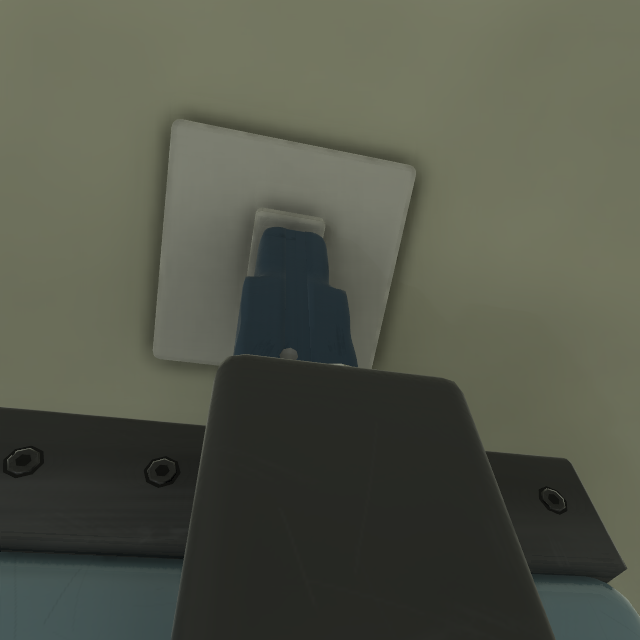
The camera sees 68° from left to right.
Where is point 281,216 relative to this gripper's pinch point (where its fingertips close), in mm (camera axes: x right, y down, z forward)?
(-2, -17, 1)

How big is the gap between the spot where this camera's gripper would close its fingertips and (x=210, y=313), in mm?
38

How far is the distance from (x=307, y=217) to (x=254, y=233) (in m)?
0.019

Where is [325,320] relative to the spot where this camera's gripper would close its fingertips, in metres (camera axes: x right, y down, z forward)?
(0.012, 0.018, -0.042)

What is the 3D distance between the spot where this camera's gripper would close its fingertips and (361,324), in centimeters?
4.3

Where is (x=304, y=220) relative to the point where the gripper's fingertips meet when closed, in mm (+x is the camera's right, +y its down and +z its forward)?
(5, -16, 2)

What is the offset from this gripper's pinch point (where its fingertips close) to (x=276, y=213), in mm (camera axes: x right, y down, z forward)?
(-4, -18, 1)

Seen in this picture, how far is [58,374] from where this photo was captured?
18.3 centimetres

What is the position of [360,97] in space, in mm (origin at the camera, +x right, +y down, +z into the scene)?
(14, -79, 166)

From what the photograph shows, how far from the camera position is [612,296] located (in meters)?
0.204

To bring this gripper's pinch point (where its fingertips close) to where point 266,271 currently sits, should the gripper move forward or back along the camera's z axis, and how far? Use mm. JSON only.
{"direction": "back", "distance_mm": 30}

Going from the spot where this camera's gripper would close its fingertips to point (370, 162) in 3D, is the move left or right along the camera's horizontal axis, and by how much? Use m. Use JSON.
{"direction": "right", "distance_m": 0.028}

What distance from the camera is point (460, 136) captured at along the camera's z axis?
0.175m

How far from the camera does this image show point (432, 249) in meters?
0.187

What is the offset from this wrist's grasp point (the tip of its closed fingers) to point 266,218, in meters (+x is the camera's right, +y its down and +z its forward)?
(-0.007, -0.016, 0.000)

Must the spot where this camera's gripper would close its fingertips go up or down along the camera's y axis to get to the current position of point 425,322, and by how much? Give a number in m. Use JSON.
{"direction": "down", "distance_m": 0.019}

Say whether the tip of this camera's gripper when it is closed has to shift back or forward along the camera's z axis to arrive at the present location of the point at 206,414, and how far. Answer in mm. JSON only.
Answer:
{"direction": "forward", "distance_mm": 40}

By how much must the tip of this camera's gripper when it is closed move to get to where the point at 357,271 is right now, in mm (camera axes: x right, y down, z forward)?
(25, 0, 20)

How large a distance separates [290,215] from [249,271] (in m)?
0.024
